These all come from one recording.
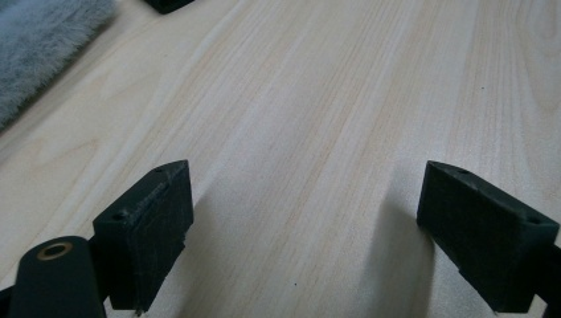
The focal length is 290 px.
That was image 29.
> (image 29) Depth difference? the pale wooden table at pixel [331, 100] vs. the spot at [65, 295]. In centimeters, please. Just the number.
8.4
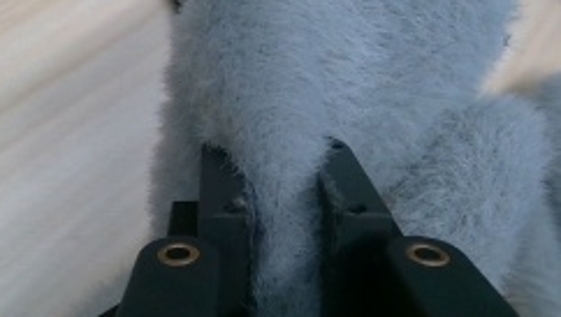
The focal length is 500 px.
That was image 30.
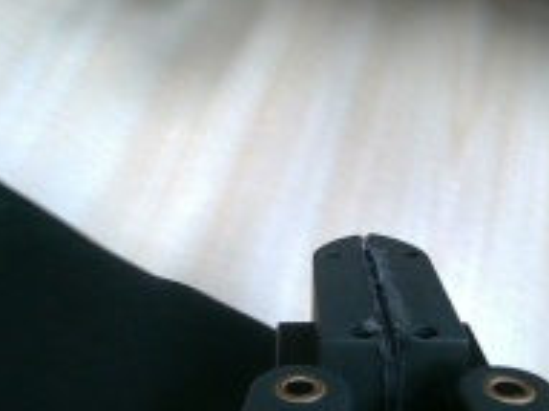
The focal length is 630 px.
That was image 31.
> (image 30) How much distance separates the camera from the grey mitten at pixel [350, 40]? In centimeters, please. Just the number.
9.8
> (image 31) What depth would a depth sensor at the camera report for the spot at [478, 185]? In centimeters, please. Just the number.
20.6
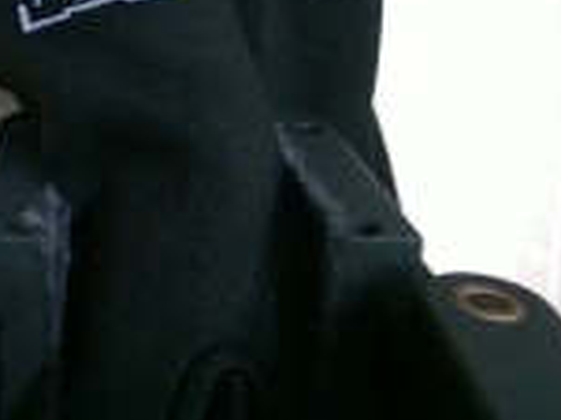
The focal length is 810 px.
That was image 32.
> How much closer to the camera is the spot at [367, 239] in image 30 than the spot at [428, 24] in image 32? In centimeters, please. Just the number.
6.4
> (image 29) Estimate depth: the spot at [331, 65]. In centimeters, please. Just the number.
14.0
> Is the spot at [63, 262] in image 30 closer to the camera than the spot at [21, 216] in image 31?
Nope
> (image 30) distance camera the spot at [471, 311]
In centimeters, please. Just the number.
6.3
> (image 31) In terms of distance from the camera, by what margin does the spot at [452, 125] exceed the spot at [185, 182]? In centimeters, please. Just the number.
4.0
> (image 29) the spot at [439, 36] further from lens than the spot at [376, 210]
Yep
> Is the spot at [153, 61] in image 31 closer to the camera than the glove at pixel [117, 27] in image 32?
Nope
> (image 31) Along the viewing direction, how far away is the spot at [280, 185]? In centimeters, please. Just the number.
18.7
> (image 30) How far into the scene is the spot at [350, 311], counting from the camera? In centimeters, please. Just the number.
8.3
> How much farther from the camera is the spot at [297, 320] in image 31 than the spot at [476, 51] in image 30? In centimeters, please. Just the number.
5.0
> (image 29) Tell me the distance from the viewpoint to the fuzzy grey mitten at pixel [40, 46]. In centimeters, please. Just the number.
12.8
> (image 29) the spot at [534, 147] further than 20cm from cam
Nope
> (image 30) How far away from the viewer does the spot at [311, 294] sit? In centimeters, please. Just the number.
8.7
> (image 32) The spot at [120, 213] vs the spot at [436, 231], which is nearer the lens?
spot at [120, 213]
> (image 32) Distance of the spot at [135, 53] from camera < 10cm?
Yep
